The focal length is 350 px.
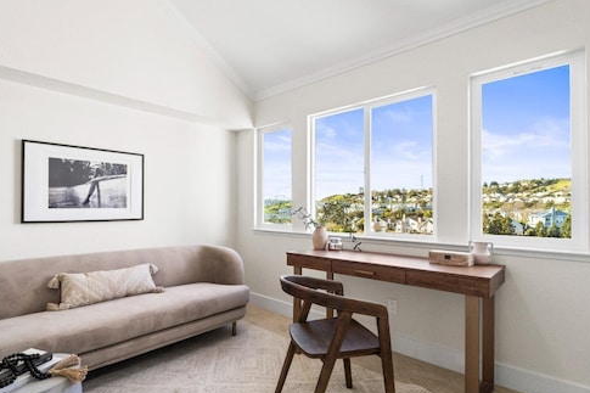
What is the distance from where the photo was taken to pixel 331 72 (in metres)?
3.45

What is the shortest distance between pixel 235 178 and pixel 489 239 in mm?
2879

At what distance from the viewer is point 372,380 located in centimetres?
245

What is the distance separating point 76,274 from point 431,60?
328cm

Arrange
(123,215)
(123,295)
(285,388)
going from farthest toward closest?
(123,215), (123,295), (285,388)

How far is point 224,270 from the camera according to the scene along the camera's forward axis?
3400 millimetres

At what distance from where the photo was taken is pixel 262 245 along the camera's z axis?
13.5 ft

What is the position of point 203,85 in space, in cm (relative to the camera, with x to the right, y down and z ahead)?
(-99, -119, 365)

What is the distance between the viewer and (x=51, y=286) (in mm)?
2473

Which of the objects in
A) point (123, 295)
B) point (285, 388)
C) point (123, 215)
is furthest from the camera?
point (123, 215)

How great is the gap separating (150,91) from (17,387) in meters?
2.52

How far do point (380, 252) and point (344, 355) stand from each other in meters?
1.43

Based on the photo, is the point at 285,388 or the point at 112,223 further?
the point at 112,223

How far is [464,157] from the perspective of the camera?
106 inches

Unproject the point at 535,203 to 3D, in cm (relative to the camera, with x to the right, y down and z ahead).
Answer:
(161, 5, 250)

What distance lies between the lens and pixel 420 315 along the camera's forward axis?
2.84 metres

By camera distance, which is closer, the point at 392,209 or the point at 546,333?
the point at 546,333

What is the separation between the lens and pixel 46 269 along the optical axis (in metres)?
2.52

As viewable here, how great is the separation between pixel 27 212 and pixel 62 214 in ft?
0.86

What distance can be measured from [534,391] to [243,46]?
12.0 ft

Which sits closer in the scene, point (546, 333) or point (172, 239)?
point (546, 333)

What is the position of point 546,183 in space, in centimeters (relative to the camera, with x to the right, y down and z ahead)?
(165, -9, 246)

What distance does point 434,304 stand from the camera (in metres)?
2.77
